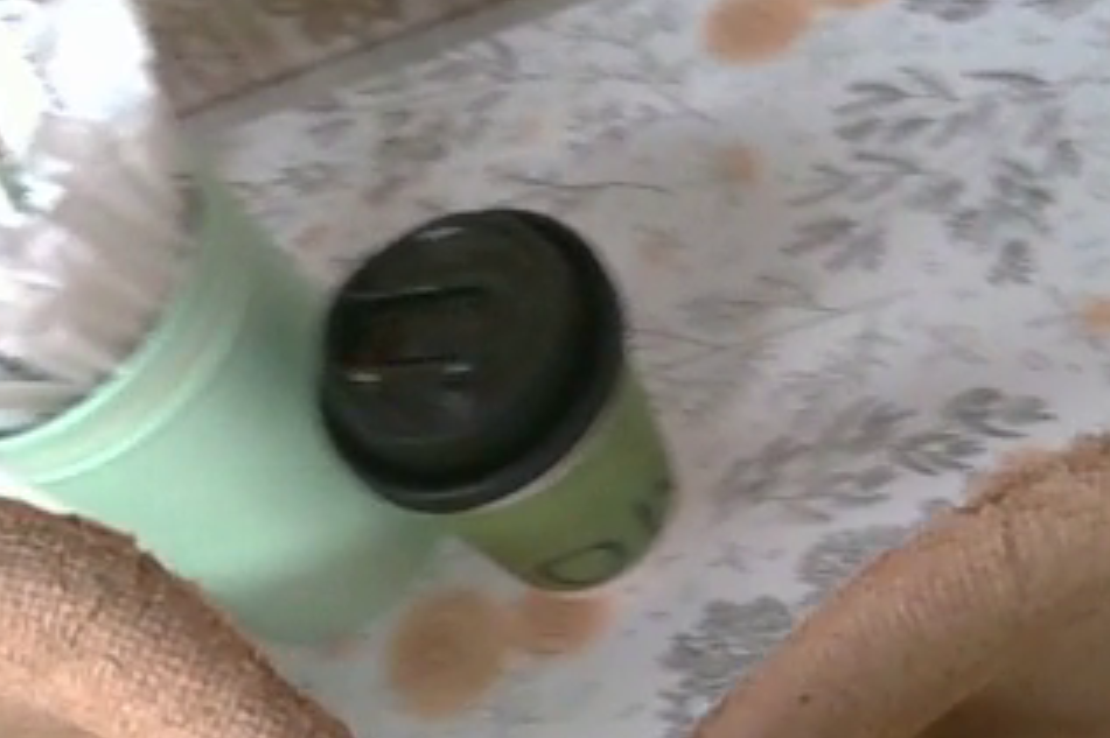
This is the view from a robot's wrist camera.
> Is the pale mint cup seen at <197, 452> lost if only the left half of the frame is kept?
no
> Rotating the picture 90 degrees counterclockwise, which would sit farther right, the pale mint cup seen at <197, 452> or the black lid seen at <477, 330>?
the pale mint cup
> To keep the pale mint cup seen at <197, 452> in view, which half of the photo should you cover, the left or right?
right
